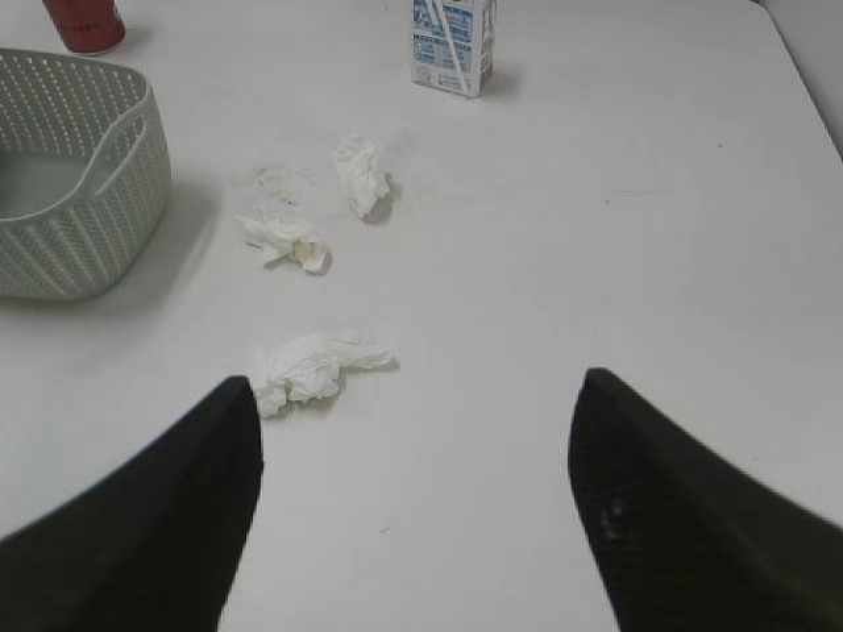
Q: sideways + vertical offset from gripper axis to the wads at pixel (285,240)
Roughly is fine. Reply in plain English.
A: In the tool frame, pointing the fingers straight at the wads at pixel (285,240) calls for a shift of 83 millimetres to the left and 74 millimetres down.
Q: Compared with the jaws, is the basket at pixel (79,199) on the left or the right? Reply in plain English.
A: Easy: left.
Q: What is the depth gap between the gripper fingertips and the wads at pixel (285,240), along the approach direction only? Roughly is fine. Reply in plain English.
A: About 311 millimetres.
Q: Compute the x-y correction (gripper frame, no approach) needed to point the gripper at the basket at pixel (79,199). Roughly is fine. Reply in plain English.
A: It's 177 millimetres to the left and 26 millimetres down in the gripper's frame.
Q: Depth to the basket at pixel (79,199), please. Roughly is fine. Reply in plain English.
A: Somewhere near 349 millimetres.
